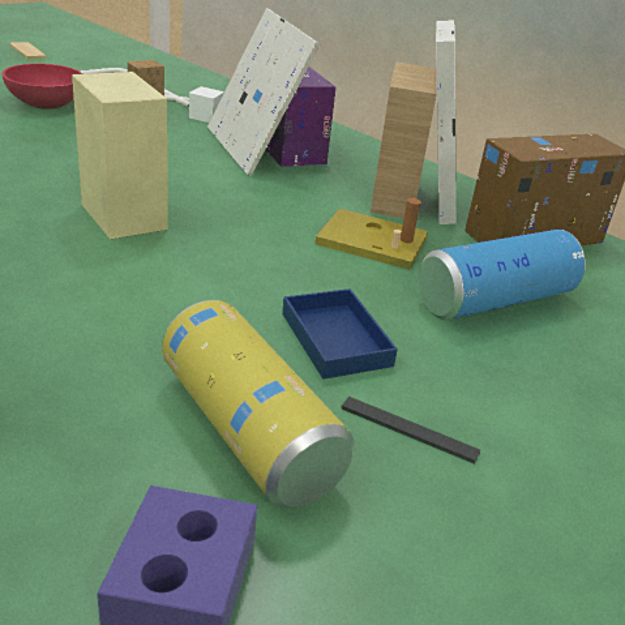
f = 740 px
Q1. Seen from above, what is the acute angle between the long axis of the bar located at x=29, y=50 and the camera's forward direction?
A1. 40 deg

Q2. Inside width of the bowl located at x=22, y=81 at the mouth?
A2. 3.0 inches

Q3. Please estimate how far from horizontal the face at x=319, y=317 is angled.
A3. 0 deg

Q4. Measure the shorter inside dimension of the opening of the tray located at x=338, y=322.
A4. 1.9 inches

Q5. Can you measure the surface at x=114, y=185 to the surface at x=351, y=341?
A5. 8.9 inches

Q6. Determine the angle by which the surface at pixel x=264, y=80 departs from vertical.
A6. 25 deg

